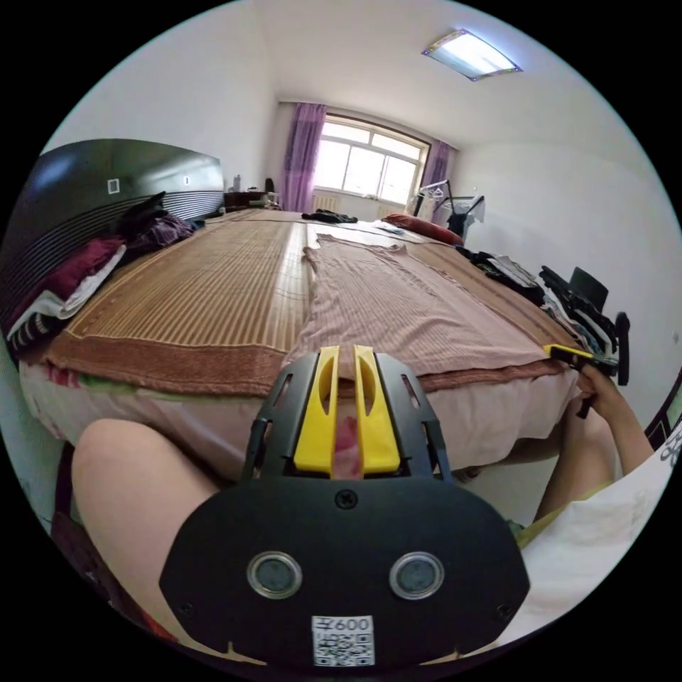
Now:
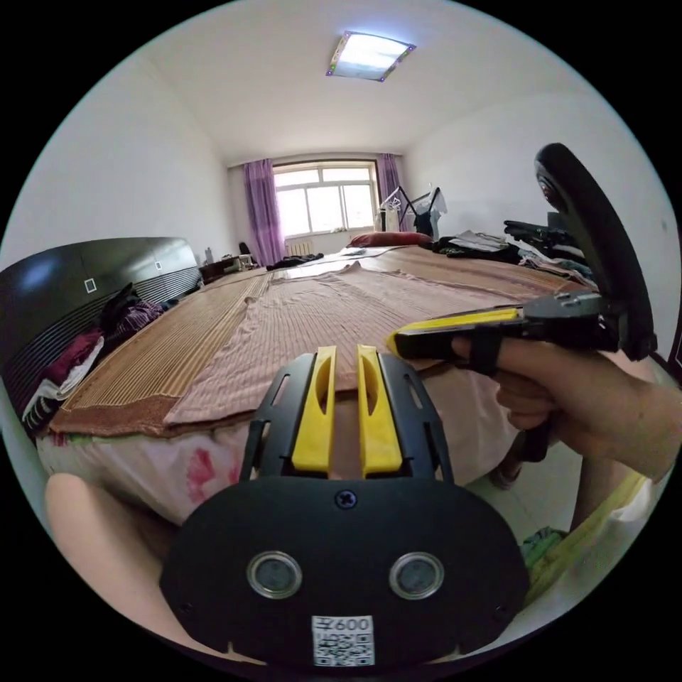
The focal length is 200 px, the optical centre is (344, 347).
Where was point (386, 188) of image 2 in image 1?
[431, 174]
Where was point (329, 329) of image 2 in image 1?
[424, 322]
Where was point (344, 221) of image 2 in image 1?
[379, 190]
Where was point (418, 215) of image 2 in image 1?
[454, 213]
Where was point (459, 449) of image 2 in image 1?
[496, 436]
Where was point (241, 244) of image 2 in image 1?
[267, 180]
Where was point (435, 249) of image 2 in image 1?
[472, 261]
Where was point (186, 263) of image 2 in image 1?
[213, 185]
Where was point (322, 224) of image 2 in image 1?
[355, 185]
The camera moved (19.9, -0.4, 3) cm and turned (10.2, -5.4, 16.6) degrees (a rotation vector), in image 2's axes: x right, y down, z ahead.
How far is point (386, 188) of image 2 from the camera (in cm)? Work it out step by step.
Match in image 1: (431, 174)
Lens distortion: too large to triangulate
Estimated depth ≈ 368.2 cm
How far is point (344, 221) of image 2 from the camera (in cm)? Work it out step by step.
Match in image 1: (379, 190)
Lens distortion: too large to triangulate
Estimated depth ≈ 411.4 cm
